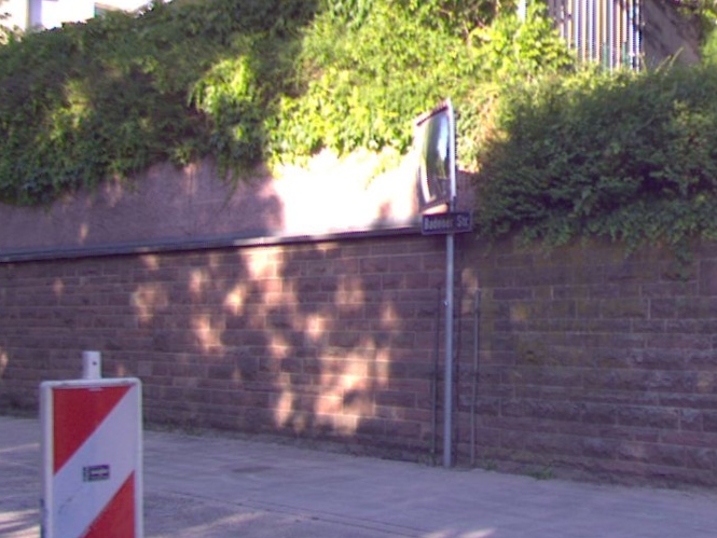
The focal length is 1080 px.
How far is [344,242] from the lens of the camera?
1189 centimetres

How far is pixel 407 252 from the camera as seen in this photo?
36.5ft

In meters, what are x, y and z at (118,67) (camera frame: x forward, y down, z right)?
(16.96, -2.92, -3.47)

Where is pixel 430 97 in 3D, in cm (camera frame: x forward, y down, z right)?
(1190, -183, 82)

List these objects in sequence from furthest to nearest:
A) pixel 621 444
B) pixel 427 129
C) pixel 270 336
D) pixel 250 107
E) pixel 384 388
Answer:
pixel 250 107
pixel 270 336
pixel 384 388
pixel 427 129
pixel 621 444

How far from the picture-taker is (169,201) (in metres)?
15.7

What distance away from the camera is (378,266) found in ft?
37.6

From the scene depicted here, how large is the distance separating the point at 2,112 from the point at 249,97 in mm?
6370

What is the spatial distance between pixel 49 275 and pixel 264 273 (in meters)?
5.01

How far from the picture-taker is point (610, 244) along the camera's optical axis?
362 inches

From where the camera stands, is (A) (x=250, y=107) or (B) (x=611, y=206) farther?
(A) (x=250, y=107)

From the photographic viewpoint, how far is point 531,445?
974cm

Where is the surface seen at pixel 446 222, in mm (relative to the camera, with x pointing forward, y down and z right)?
(10282, -429, 865)

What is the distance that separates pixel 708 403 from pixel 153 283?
8.45m

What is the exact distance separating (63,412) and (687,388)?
33.8ft

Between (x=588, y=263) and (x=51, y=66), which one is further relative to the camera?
(x=51, y=66)

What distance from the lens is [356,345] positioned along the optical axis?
38.2 feet

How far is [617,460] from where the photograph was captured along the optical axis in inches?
354

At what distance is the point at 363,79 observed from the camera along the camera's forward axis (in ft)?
42.3

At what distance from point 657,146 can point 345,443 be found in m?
4.82

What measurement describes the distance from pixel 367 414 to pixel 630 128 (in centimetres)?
429

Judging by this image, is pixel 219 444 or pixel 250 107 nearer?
pixel 219 444

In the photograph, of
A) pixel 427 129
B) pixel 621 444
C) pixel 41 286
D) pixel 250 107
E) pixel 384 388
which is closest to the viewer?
pixel 621 444
